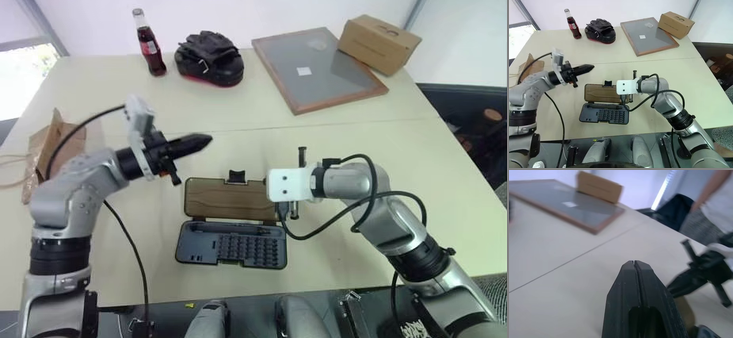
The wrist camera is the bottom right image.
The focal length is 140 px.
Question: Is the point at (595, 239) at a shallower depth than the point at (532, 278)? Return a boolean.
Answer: False

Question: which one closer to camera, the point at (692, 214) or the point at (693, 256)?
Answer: point at (693, 256)

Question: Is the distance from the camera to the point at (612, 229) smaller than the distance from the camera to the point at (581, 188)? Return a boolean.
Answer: True

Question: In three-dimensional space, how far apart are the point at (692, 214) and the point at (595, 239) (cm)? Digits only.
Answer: 75.2

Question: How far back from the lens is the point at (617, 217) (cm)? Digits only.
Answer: 56.5

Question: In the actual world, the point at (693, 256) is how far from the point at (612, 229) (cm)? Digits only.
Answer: 28.9

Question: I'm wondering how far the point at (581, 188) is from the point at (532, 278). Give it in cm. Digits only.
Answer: 52.0

